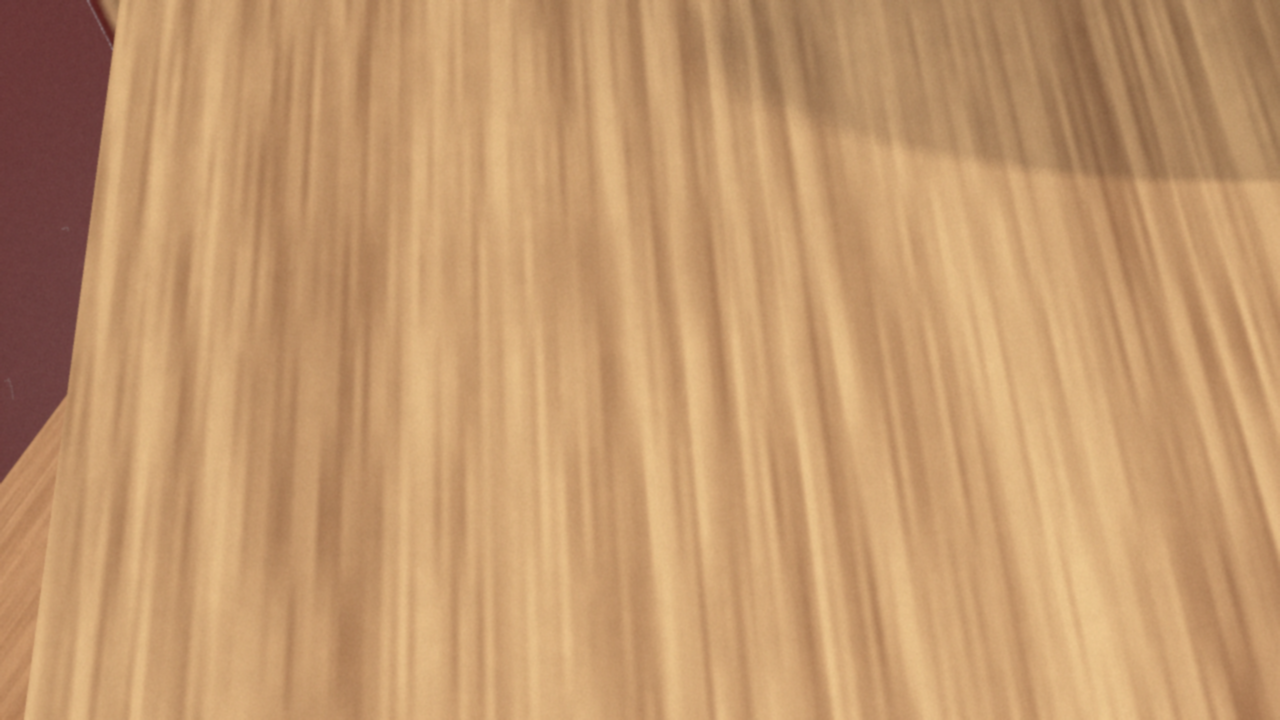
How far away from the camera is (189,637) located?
0.166m

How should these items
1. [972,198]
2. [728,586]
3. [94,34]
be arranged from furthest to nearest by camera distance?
[94,34] > [972,198] > [728,586]

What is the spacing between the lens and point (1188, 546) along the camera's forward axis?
17.0 centimetres

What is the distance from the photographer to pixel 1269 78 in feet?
0.663

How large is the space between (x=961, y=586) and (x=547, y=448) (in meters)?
0.052

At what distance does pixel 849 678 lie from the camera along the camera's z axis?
0.163 m

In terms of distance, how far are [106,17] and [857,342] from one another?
0.773 feet

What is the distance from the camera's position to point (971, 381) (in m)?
0.180

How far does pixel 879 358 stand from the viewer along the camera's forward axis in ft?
0.597

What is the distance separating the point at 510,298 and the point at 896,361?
0.165 ft

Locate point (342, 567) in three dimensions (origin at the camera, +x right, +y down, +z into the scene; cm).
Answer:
(-3.5, 2.5, 17.0)

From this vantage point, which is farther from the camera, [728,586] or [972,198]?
[972,198]

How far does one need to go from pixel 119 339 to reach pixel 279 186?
0.097 ft

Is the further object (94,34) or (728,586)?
(94,34)

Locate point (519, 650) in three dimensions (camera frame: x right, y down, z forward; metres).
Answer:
(-0.014, 0.033, 0.165)

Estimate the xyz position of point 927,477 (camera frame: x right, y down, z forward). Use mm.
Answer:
(35, 14, 174)

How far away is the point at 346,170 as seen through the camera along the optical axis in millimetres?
196

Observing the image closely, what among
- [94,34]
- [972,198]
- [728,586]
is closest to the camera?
[728,586]

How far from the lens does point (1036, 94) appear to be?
0.201 metres

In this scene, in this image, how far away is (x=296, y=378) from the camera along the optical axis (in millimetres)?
181

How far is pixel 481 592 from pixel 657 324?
4.1 cm

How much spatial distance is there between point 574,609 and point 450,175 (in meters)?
0.064
